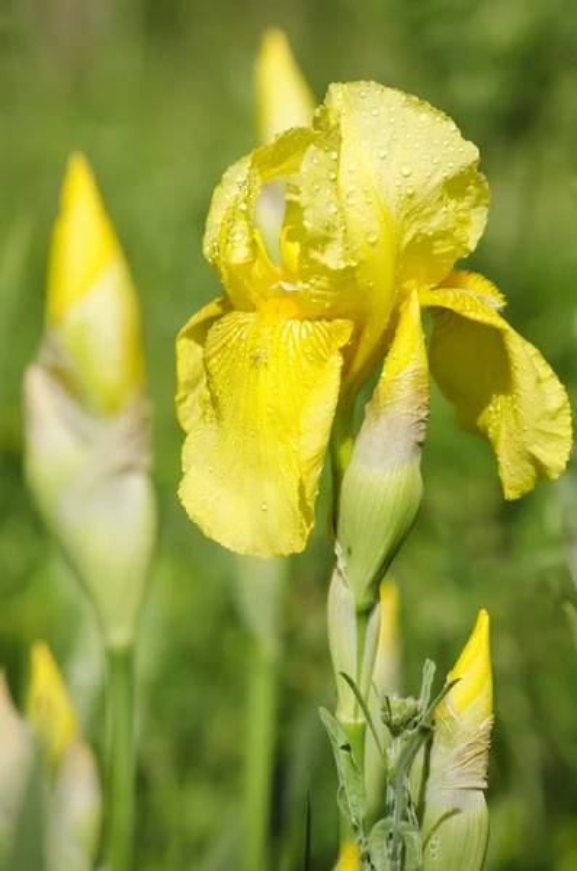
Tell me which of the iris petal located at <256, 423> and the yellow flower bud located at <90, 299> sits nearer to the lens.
iris petal
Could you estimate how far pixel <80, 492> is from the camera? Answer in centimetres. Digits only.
50.3
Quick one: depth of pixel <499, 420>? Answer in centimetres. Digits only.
42.9
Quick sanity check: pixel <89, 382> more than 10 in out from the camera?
yes
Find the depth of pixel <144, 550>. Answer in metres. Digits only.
0.504
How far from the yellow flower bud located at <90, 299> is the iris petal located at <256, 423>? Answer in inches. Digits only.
3.9
